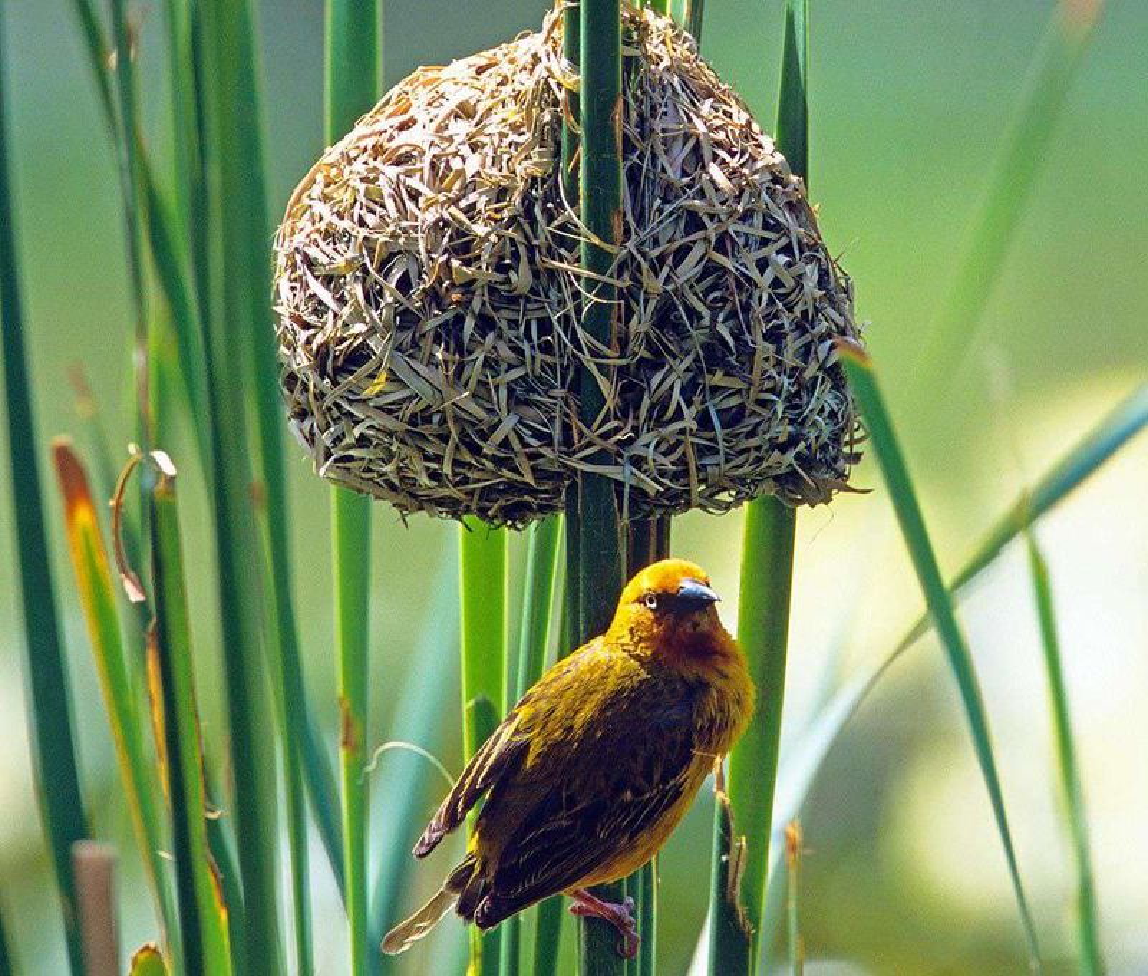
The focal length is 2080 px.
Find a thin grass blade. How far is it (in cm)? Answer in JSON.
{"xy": [939, 610], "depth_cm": 51.4}
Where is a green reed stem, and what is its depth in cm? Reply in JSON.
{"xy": [112, 672], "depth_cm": 58.9}
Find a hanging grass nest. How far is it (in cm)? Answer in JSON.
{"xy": [504, 297], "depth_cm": 63.2}
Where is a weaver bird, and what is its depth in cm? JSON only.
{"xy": [596, 761], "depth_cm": 60.2}
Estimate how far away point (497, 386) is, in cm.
62.4
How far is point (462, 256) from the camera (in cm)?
63.3
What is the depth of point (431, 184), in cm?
65.0
